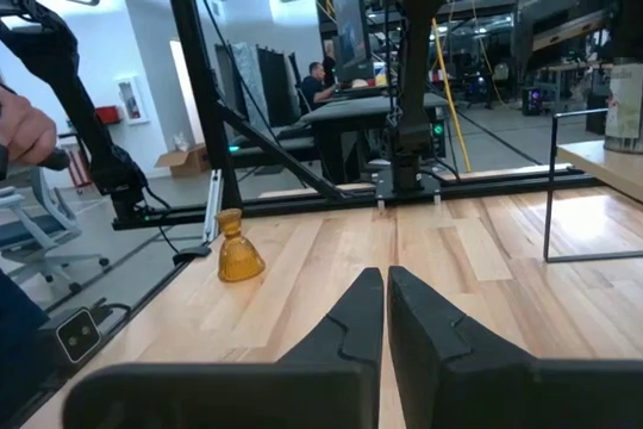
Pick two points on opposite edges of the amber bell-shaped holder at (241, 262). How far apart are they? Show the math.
Physical span ~ 9.7 cm
Edges: (240, 210), (241, 279)
Span in the image = sqrt((241 - 240)**2 + (279 - 210)**2) = 69 px
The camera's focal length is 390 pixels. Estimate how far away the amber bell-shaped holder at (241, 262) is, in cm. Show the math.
Depth = focal length * physical span / span in the image = 390 * 9.7 / 69 = 54.8 cm
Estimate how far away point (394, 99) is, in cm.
70.5
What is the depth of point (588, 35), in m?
0.27
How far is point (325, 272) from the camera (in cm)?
53.3
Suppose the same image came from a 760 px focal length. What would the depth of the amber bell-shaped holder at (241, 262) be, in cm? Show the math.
Depth = focal length * physical span / span in the image = 760 * 9.7 / 69 = 106.8 cm
